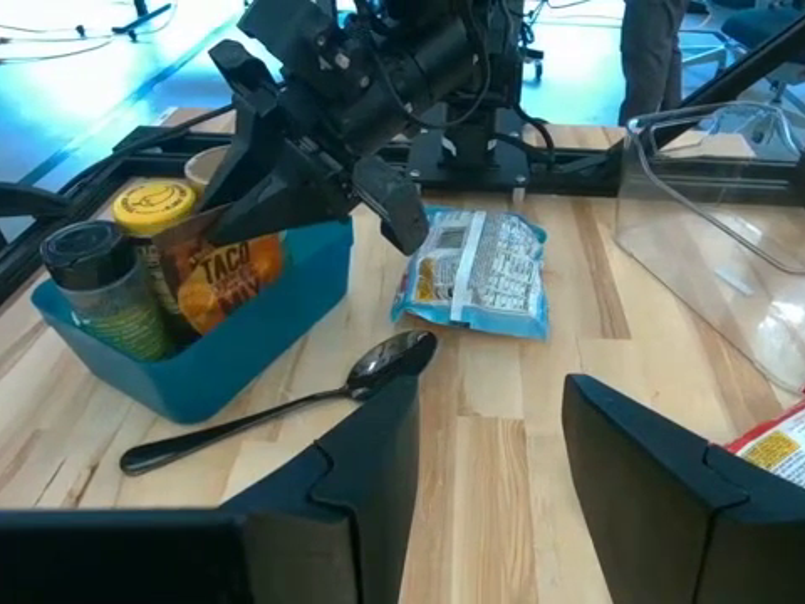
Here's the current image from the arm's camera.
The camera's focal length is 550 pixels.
(1) Which way, and how far, should the hand shift sideways to be centered on the black-lidded jar at pixel (89,254)?
A) 21.3 centimeters to the left B) 21.3 centimeters to the right
Solution: A)
(2) Along the gripper's pointing direction, how far is the fingertip plane from the black-lidded jar at pixel (89,254)?
A) 12.3 centimeters B) 19.7 centimeters C) 4.8 centimeters D) 7.7 centimeters
Solution: B)
